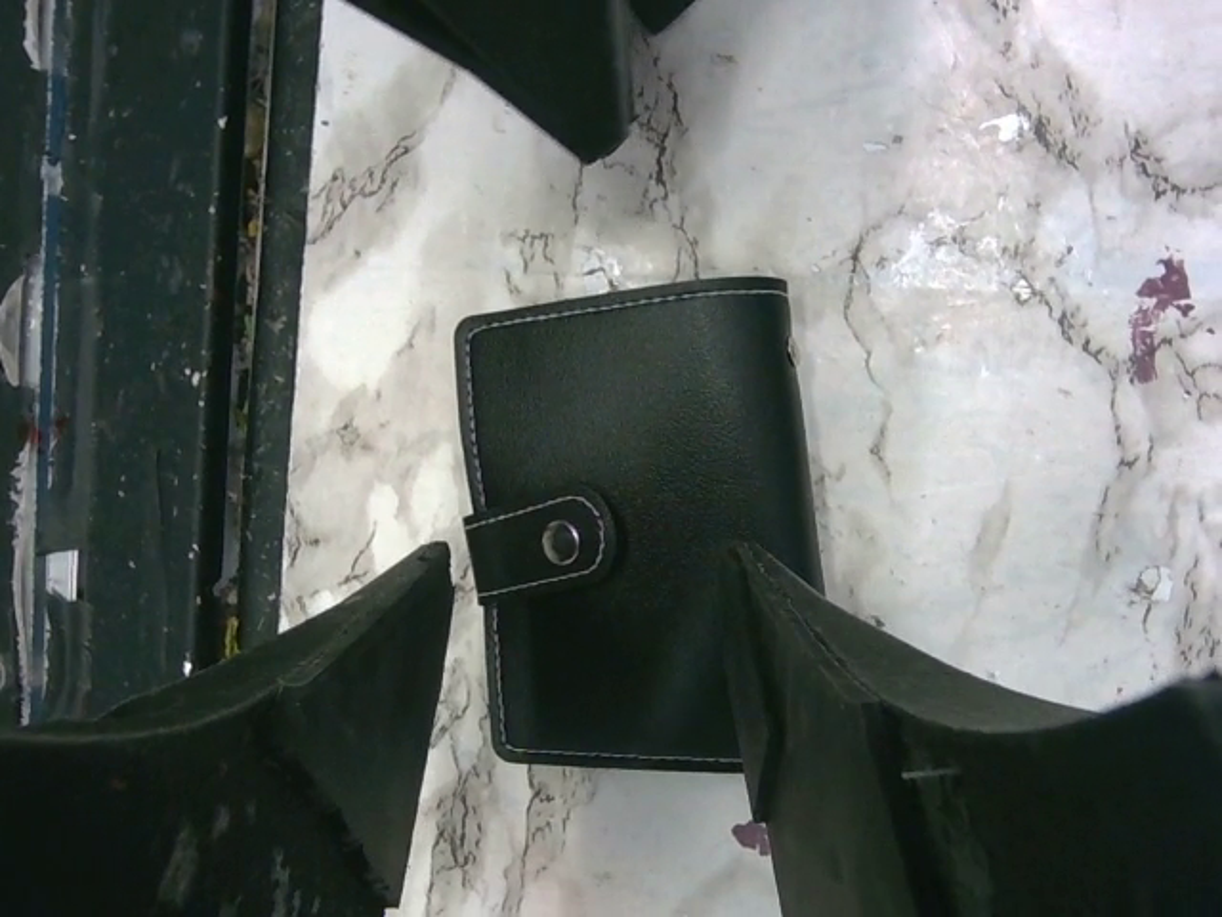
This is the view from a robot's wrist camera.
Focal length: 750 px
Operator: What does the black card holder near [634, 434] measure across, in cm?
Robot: 7.7 centimetres
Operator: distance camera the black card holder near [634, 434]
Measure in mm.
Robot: 159 millimetres
